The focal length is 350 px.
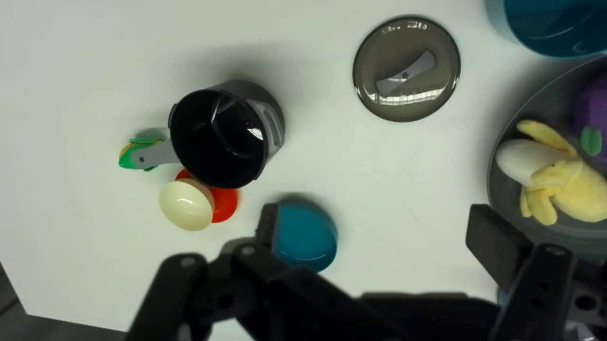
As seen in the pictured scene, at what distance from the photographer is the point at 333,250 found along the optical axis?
48.3 centimetres

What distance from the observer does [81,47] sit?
0.458 m

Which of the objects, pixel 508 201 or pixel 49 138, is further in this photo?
pixel 49 138

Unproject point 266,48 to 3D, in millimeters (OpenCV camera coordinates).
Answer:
(-44, -142, 402)

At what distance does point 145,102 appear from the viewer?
1.553 feet

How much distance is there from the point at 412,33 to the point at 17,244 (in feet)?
2.636

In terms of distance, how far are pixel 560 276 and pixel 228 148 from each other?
41.3 cm

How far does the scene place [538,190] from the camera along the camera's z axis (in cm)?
34.7

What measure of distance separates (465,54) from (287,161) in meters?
0.242

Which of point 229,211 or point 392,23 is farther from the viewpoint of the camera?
point 229,211

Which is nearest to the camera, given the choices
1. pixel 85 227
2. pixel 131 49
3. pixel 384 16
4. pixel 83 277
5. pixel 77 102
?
pixel 384 16

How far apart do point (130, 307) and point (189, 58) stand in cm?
53.4

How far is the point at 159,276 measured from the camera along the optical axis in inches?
4.00

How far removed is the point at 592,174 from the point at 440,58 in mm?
183

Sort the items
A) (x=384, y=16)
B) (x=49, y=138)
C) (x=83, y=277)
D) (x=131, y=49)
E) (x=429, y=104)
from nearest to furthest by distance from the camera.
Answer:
(x=384, y=16) → (x=429, y=104) → (x=131, y=49) → (x=49, y=138) → (x=83, y=277)

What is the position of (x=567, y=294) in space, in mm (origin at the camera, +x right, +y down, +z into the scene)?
(66, 31, 88)

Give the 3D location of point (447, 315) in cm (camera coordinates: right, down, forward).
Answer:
(3.6, 3.7, 8.9)

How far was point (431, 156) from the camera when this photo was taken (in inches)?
16.42

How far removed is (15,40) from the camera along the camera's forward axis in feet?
1.562

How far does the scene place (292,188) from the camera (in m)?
0.479

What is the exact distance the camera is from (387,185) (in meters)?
0.446

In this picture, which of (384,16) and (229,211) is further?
(229,211)

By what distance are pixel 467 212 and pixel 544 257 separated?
0.354 metres
